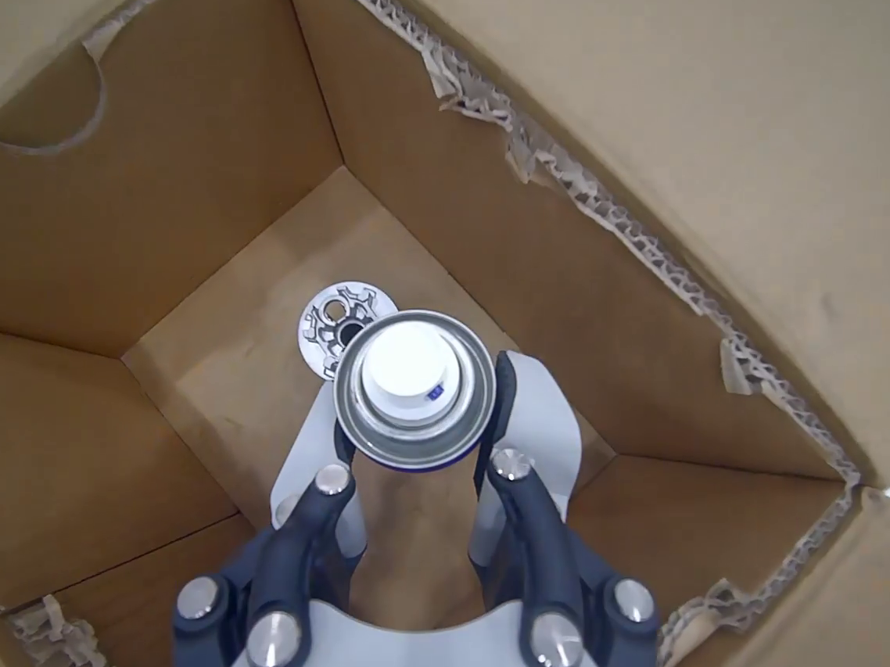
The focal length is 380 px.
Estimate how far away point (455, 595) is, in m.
0.244
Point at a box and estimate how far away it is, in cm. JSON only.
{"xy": [647, 149], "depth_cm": 11.3}
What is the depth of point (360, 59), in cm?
15.3
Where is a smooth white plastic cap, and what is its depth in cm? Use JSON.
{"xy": [401, 369], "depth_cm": 8.8}
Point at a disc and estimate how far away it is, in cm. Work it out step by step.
Pixel: (327, 321)
Edge pixels: (303, 359), (372, 285)
Span in pixels = √((372 − 303)² + (359 − 285)²) = 101 px
True span ≈ 5.6 cm
Distance from the camera = focal length × true span / span in pixels = 380 × 5.6 / 101 = 21.1 cm
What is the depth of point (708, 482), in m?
0.163
